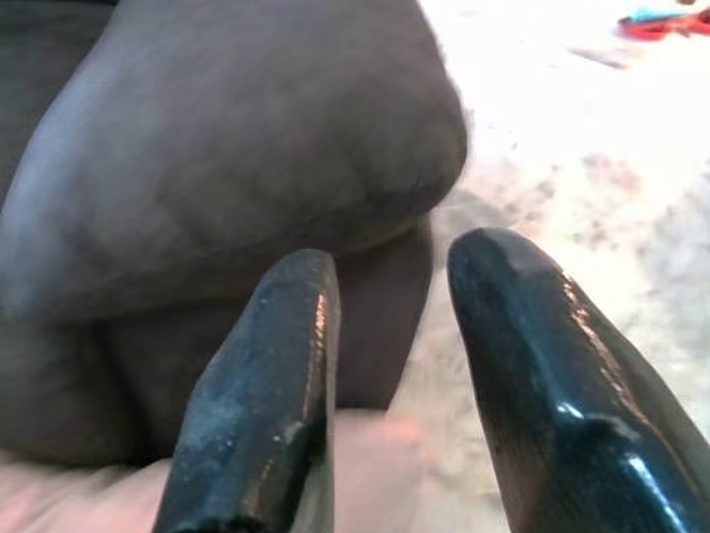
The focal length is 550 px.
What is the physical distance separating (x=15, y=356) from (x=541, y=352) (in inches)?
14.44

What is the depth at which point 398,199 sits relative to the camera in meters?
0.264

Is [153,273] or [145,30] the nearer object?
[153,273]

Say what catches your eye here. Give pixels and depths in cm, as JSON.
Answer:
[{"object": "armrest", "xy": [231, 134], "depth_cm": 24.2}, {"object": "pillow", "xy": [15, 526], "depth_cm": 34.6}]

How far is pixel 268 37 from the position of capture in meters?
0.272

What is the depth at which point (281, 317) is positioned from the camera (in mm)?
67

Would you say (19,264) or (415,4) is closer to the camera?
(19,264)

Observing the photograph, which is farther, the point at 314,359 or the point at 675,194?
the point at 675,194

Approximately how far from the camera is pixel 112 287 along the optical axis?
273 millimetres

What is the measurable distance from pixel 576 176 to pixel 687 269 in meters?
0.293

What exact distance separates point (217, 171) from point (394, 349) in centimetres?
20.2

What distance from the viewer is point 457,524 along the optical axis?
0.629 meters

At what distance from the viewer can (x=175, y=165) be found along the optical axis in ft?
0.802

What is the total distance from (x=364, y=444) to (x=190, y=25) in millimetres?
299

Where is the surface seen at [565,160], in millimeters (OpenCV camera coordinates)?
(455, -230, 1192)

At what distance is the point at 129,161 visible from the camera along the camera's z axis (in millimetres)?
250

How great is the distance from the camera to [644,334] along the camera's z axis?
852 mm

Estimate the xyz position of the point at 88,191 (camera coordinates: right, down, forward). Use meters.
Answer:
(-0.128, -0.037, 0.256)
